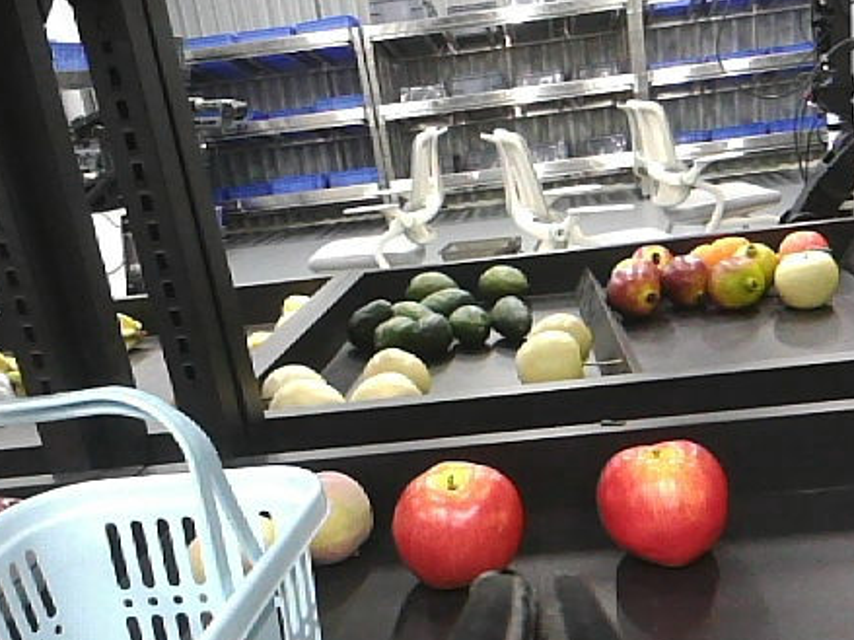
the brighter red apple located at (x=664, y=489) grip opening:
95 millimetres
